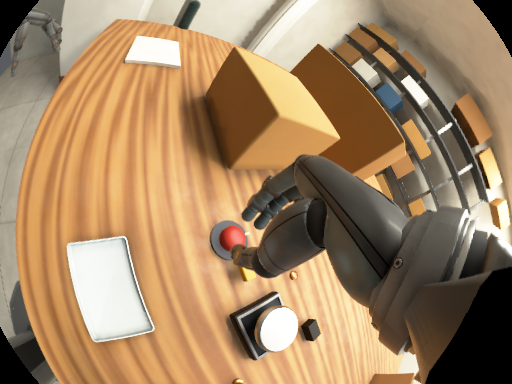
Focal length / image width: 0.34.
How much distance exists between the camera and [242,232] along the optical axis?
370mm

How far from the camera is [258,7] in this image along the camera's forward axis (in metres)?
1.52

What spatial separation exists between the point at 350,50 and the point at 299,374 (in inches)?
159.60

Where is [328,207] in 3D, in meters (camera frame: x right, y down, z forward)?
(0.035, 0.008, 0.080)

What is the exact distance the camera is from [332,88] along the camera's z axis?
0.70 m

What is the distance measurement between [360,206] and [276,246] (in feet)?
0.17

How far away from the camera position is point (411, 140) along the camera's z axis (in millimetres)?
1793

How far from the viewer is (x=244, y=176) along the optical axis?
1.633 ft

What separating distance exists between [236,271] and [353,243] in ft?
1.14

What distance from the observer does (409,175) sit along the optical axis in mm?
2286

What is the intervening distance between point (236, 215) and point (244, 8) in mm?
2888

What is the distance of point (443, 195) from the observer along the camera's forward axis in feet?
5.79

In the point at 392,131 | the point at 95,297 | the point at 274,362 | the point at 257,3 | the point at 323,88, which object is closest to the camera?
the point at 95,297

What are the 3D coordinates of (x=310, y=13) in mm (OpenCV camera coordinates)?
(904, -2962, 1695)

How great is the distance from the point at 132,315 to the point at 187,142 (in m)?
0.42

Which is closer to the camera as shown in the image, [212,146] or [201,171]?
[201,171]

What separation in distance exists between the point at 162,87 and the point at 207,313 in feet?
2.17

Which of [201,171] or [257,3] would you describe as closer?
[201,171]

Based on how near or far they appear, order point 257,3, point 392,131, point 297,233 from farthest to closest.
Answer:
point 257,3 → point 392,131 → point 297,233

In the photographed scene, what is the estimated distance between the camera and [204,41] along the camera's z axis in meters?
0.82

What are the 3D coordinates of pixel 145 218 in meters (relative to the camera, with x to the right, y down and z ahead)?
(-0.219, 0.052, 0.295)

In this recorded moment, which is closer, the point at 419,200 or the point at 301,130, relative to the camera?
the point at 301,130

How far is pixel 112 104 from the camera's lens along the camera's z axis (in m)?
0.33
